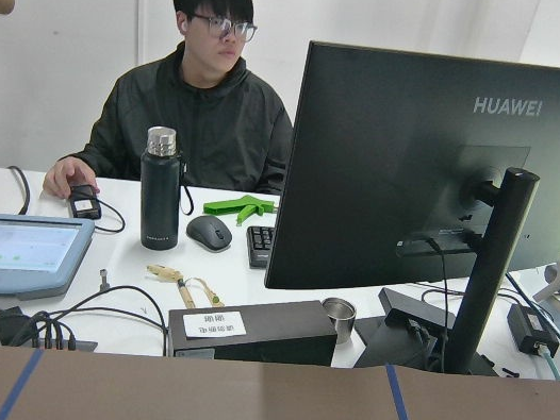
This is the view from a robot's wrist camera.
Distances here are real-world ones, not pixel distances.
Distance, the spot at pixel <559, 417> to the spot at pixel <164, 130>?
72.6 cm
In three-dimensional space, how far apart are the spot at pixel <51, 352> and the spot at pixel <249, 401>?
22.5 cm
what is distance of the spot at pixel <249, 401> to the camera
51.3 cm
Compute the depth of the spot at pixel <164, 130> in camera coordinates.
88.2 cm
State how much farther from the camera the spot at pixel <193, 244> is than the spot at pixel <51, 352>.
43.7 cm
